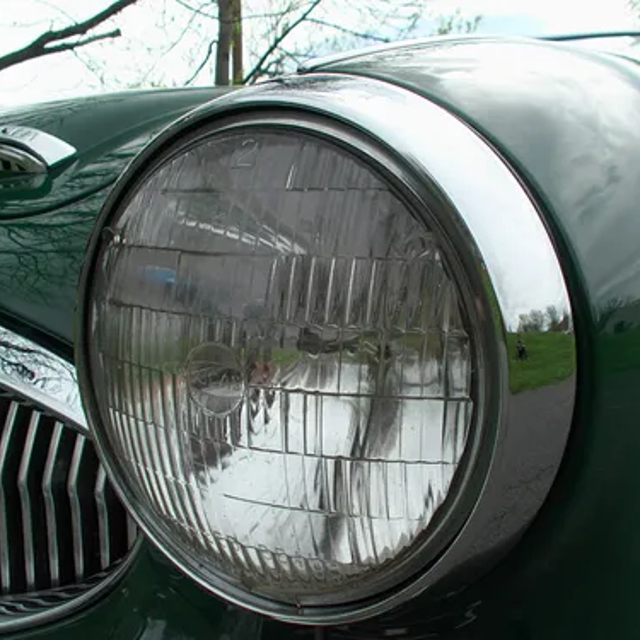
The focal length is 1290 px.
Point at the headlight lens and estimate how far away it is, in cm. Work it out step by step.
Pixel: (282, 366)
Endpoints: (224, 133), (337, 601)
Size in pixels = sqrt((337 - 224)^2 + (601 - 133)^2) = 481 px
Physical size ≈ 17.3 cm
Depth = focal length * physical size / size in pixels = 1290 * 17.3 / 481 = 46.4 cm
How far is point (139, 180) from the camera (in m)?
0.487
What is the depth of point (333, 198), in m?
0.453
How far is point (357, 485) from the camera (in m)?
0.454
